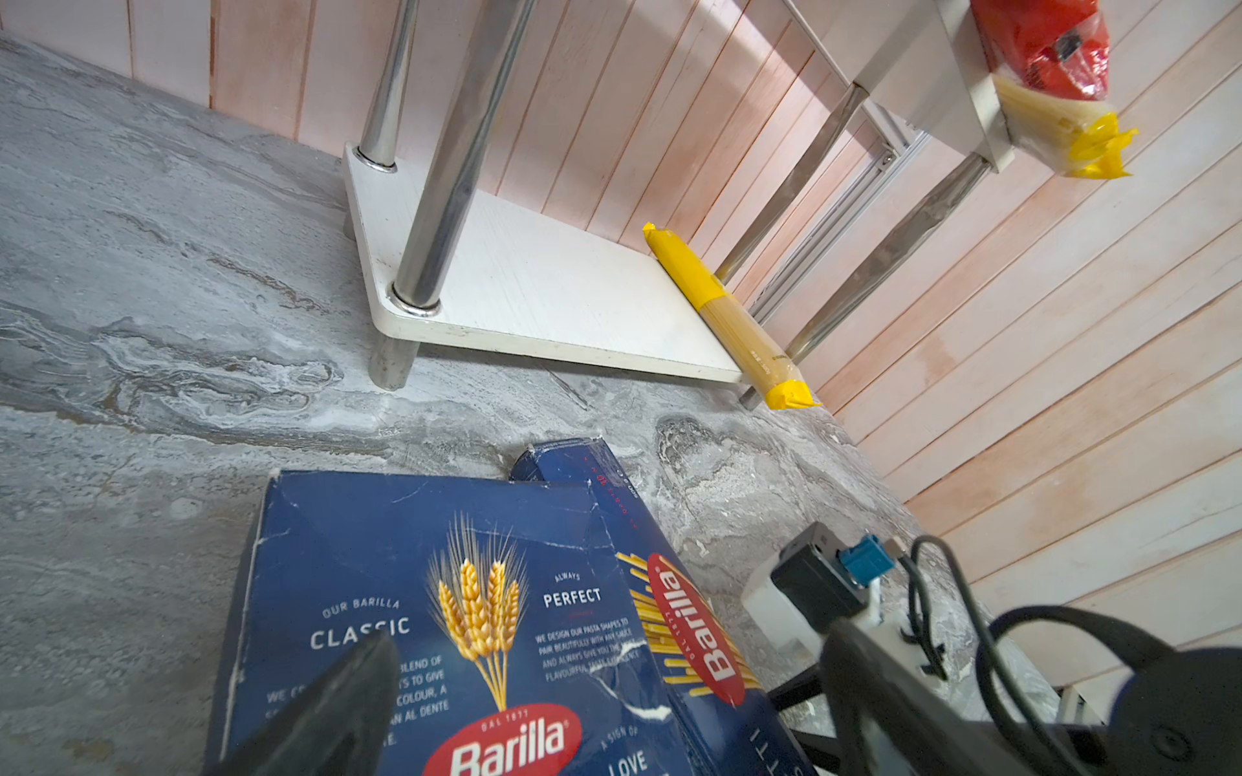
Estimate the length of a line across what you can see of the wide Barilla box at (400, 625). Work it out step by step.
True span: about 14.3 cm
Edges: (232, 618), (644, 636)
Span in pixels = sqrt((644 - 232)^2 + (636 - 618)^2) = 412 px
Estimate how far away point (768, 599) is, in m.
0.194
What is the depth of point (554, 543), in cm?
19.7
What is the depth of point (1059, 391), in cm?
62.8
